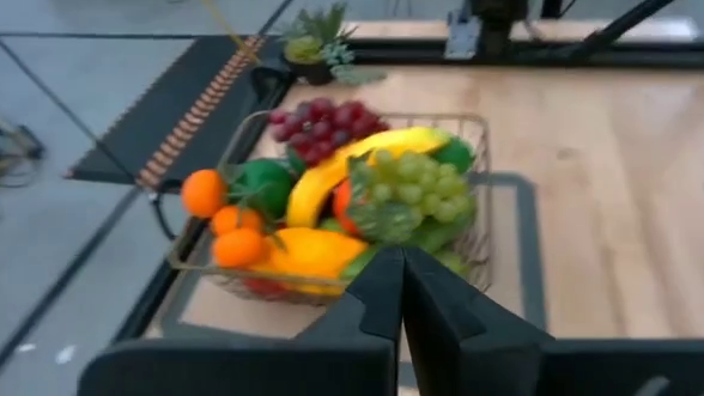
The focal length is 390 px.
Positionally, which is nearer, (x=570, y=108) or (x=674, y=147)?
(x=674, y=147)

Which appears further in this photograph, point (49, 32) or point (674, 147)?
point (49, 32)

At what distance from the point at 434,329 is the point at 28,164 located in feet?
8.814

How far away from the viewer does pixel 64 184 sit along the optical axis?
1.963m

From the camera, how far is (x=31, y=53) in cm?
303.6

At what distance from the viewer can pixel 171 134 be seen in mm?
2083

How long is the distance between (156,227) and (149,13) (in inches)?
95.25

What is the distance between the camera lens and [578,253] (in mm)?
425

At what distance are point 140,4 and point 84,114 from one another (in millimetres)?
1616

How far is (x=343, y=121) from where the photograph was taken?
37.6 centimetres

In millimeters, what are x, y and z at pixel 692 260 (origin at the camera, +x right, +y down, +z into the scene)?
(369, 67, 400)

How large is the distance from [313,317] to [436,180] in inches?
8.13

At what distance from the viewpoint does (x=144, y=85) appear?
8.139 feet

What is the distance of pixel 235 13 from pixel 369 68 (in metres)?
2.747

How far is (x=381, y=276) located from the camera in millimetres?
83

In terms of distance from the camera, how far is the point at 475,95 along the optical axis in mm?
641

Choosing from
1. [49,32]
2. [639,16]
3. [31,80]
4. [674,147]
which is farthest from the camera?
[49,32]

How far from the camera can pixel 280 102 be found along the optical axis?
69.8 centimetres

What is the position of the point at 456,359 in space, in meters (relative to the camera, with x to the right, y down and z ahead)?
(0.017, 0.026, 0.061)

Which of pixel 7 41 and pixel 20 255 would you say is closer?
pixel 20 255

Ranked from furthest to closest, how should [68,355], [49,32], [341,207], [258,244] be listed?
[49,32]
[68,355]
[341,207]
[258,244]

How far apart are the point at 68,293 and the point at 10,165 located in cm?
108.2

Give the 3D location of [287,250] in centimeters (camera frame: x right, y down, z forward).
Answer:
(-5.6, 4.7, 34.7)
